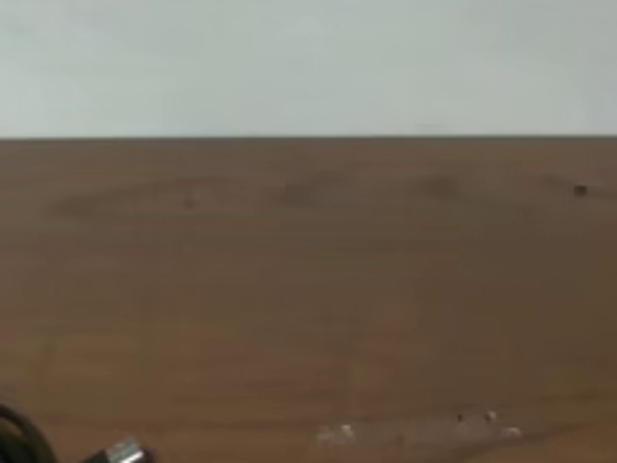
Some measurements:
**Which object lies further away from the lens, the surface at (203,71) or the surface at (187,321)?**
surface at (203,71)

**How do the surface at (28,117) and the surface at (524,359) compare, which is closer to the camera?**
surface at (524,359)

**Which sits further from the lens, the surface at (489,100) or the surface at (378,418)?**
surface at (489,100)

**How far is the surface at (157,235) from the surface at (524,359), in centimetres? No need to be exact. Number only.**
22

**What's the distance from my viewpoint to the surface at (157,235), in centimetres? No need to be exact. Number only.**
50

**How long would a straight line from the surface at (28,117) to the surface at (489,100) be, in centimetres? No need to be exact. Number only.**
32

